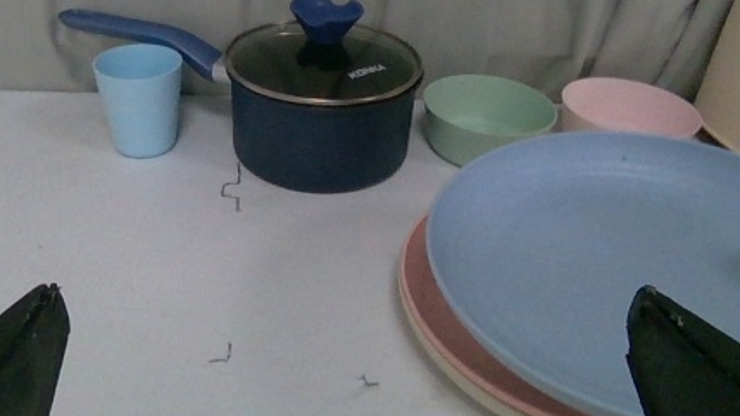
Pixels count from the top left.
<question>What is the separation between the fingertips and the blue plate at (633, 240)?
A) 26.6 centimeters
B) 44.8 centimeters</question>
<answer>B</answer>
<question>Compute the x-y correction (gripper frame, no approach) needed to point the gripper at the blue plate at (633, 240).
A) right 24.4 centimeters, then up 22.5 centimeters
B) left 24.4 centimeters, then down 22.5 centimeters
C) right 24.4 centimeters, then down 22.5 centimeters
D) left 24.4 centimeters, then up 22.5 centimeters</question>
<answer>C</answer>
